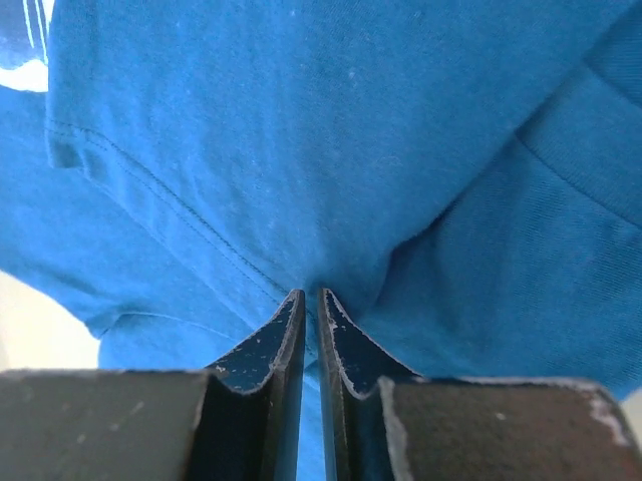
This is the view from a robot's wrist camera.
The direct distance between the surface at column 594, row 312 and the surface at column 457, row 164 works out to 5.3 cm.
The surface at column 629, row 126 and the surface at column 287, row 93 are 9.3 cm apart.
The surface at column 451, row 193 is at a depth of 11.2 cm.
